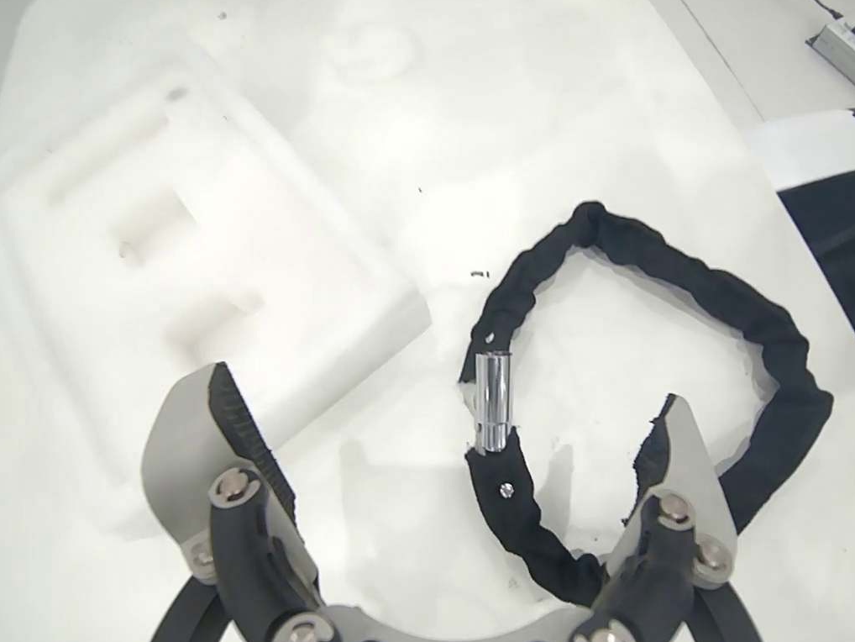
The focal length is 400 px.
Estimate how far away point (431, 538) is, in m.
0.216
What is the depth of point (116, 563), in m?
0.218
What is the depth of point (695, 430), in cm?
10.4
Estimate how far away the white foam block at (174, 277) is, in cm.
23.4
